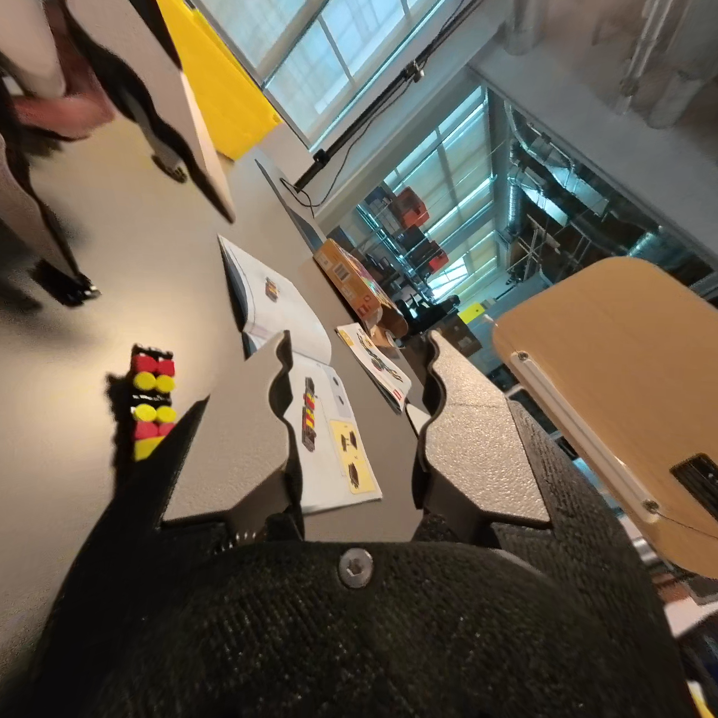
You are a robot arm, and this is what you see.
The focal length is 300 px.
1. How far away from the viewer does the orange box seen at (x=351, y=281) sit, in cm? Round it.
Roughly 51 centimetres from the viewpoint.
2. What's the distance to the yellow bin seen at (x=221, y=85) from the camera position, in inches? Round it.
Estimated at 15 inches.
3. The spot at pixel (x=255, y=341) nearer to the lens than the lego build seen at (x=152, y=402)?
no
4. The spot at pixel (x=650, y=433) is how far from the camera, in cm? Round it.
That's 33 centimetres.
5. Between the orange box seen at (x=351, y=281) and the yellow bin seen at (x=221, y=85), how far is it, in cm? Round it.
Around 29 centimetres, point to point.
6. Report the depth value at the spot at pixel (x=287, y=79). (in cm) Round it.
Its depth is about 261 centimetres.
